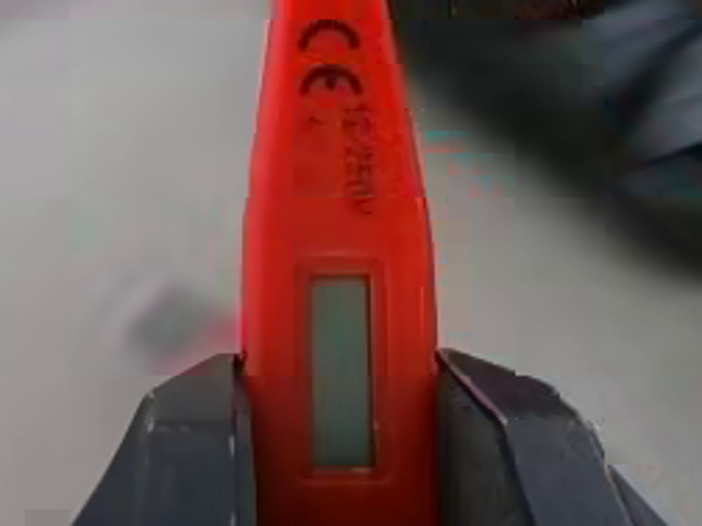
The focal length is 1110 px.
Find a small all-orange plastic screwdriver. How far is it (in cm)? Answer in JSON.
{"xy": [341, 332], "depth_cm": 8.8}
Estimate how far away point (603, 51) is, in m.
0.208
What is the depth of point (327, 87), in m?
0.092
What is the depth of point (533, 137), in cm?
21.3
